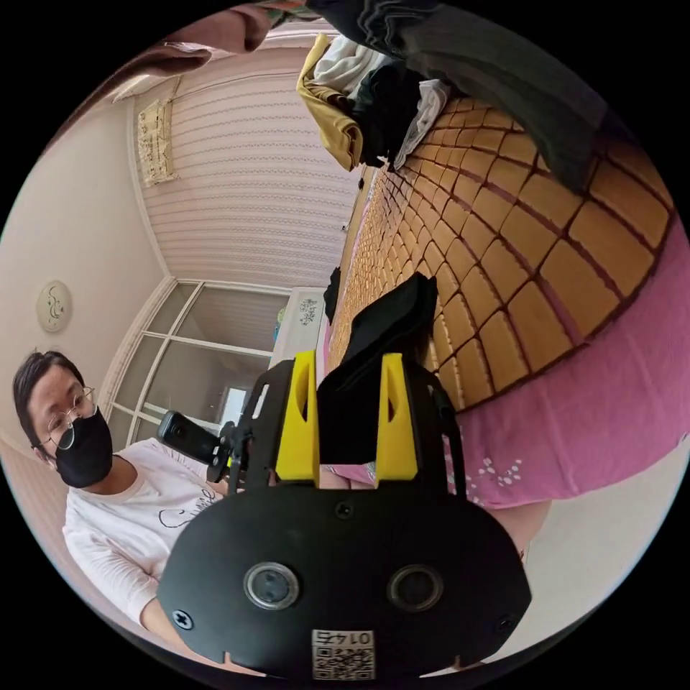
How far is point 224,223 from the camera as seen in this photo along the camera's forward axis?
173.7 centimetres

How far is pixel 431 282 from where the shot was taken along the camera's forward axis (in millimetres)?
183

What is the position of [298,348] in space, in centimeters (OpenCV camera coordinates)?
(-48.7, -1.8, 212.5)

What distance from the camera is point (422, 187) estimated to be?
0.211 m

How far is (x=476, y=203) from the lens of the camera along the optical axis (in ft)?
0.368

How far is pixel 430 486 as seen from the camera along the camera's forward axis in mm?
53

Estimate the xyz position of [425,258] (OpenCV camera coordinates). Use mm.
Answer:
(93, -105, 208)

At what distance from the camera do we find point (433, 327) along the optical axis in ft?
0.584

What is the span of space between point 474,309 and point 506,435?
85 mm

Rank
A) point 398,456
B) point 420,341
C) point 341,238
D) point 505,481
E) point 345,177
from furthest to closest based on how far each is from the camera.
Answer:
point 341,238 → point 345,177 → point 420,341 → point 505,481 → point 398,456

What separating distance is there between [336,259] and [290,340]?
1061 mm

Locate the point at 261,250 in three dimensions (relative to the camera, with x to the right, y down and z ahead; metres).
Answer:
(-0.960, -1.159, 2.081)

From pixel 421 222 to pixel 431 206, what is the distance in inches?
1.16

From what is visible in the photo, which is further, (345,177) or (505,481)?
(345,177)

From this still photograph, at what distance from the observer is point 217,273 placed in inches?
92.54

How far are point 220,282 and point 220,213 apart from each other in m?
1.095

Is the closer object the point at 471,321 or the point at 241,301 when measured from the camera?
the point at 471,321

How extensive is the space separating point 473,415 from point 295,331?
7.241ft

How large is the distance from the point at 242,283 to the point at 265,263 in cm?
54.8

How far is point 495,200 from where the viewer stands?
9.2 cm

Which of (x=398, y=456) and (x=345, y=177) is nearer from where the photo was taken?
(x=398, y=456)

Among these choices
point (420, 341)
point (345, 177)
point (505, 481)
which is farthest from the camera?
point (345, 177)

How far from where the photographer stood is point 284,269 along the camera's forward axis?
232.4 cm
